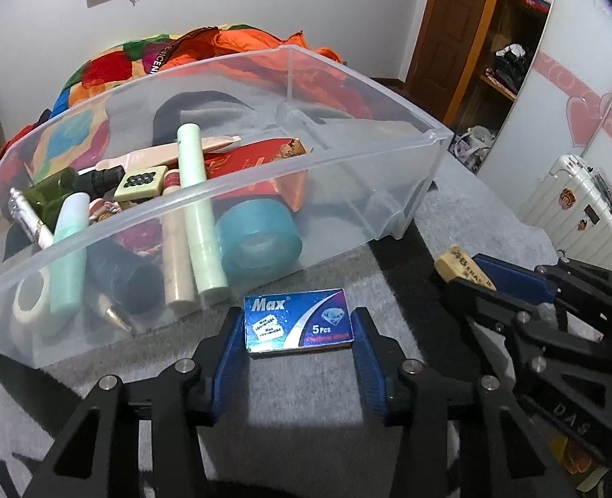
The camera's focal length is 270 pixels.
Query: Which lies at a shorter distance from the camera: the point at column 425, row 301 or the point at column 295, row 344?
Result: the point at column 295, row 344
Query: Compare the depth of the point at column 382, row 173 and the point at column 441, row 198; which is closer to the camera?
Result: the point at column 382, row 173
Query: Give the depth of the point at column 260, row 406 relative to the camera.
Result: 9.9cm
Query: What's the camera depth reading for the point at column 98, row 76?
Result: 43.6cm
Query: Is the point at column 413, row 146 nearer than 5cm to the camera or not? (Y/N)
Result: N
